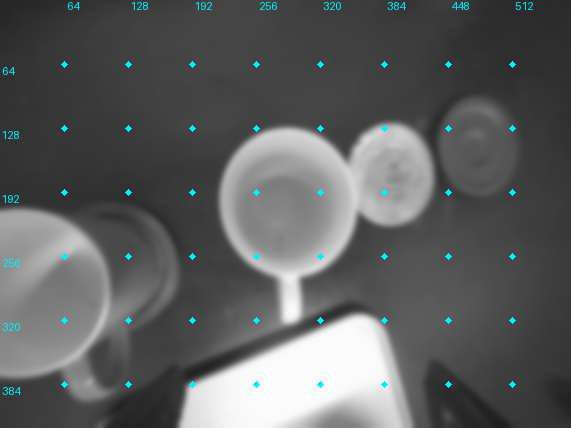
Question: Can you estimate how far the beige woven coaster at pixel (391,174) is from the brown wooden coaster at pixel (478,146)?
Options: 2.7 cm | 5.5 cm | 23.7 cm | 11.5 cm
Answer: 11.5 cm

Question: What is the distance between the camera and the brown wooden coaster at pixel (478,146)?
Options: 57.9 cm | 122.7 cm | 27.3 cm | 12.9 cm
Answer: 27.3 cm

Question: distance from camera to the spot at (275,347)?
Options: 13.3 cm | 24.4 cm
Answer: 24.4 cm

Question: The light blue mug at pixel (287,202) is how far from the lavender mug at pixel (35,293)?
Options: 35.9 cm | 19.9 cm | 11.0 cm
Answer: 19.9 cm

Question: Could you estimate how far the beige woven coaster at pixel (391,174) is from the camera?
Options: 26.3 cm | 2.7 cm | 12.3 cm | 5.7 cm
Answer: 26.3 cm

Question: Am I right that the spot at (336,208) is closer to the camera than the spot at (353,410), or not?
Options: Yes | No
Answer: Yes

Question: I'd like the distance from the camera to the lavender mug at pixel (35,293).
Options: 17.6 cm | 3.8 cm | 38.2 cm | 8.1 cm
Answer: 17.6 cm

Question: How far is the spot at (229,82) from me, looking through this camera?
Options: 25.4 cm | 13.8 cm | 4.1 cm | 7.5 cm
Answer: 25.4 cm

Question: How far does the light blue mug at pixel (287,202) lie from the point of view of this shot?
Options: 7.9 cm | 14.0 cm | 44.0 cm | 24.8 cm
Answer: 24.8 cm

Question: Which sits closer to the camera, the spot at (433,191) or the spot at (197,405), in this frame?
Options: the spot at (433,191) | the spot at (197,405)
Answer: the spot at (197,405)

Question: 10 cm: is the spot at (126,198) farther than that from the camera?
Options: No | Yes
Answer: Yes

